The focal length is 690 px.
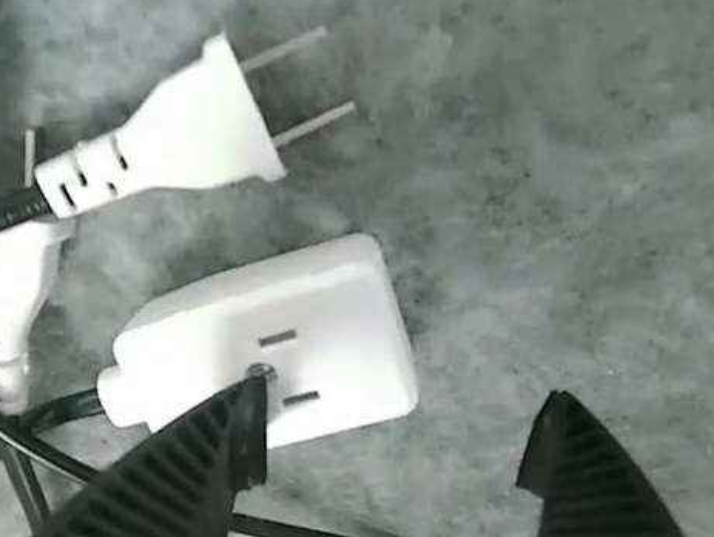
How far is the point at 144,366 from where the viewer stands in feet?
0.394

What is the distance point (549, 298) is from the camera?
134 mm

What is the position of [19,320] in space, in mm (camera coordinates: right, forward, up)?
(-61, 124, -9)

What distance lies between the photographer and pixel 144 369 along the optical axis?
0.120 m

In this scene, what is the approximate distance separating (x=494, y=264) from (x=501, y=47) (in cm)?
3.8

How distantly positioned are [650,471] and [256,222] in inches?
3.75

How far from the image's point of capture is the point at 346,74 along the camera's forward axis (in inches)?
4.77

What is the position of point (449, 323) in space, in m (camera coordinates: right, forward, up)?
(0.018, 0.136, -0.011)

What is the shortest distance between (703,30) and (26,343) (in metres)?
0.131

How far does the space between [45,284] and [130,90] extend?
0.126 feet

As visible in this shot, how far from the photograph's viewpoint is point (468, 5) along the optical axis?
0.117 m

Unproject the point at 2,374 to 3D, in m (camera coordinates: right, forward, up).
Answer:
(-0.066, 0.126, -0.020)

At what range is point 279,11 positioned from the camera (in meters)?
0.118

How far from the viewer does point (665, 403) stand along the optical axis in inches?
5.54

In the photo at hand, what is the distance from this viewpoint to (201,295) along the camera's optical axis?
0.121m

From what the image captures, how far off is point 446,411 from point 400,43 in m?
0.072

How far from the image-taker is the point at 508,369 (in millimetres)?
139

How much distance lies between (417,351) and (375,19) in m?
0.062
